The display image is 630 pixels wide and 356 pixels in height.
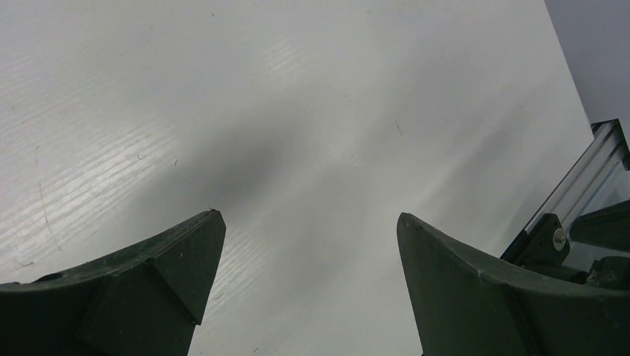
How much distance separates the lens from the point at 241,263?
25.8cm

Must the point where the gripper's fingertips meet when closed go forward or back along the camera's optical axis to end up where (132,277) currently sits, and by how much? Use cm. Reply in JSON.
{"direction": "back", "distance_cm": 7.1}

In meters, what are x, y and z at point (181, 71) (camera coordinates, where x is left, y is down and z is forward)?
(0.102, -0.081, 0.236)

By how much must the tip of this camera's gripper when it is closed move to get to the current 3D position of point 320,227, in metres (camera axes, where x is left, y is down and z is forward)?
(-0.006, 0.024, 0.138)

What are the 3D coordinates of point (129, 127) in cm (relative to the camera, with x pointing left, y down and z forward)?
(13.2, -3.8, 22.3)

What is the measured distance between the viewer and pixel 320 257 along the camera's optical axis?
28.8 centimetres

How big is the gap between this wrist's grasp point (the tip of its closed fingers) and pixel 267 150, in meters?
0.129

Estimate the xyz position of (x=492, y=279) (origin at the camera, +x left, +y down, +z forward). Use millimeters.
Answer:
(-39, 22, 73)

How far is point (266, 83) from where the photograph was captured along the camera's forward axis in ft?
0.865

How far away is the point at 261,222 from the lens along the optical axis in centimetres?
26.5

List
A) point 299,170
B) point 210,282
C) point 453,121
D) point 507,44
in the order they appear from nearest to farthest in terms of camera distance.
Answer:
1. point 210,282
2. point 299,170
3. point 453,121
4. point 507,44

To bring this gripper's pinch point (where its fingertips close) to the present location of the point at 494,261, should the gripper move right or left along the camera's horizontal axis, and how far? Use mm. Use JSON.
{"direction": "right", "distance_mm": 53}

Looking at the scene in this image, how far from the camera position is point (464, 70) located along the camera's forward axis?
360mm

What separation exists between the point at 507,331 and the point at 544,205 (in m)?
0.455

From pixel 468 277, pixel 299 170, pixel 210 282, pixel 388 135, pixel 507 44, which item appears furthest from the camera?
pixel 507 44

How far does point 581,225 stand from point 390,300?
191 millimetres

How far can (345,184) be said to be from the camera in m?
0.297

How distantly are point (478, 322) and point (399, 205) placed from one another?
10.09 inches

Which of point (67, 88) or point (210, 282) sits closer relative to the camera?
point (210, 282)

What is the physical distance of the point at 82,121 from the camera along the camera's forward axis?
0.693ft

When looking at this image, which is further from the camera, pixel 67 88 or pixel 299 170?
pixel 299 170

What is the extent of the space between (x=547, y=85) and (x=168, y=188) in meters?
0.477

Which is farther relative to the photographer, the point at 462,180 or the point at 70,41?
the point at 462,180

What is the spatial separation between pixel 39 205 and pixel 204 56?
0.488ft

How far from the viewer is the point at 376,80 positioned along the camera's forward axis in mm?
309

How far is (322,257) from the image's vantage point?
289 millimetres

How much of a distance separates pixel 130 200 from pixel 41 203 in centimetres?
5.0
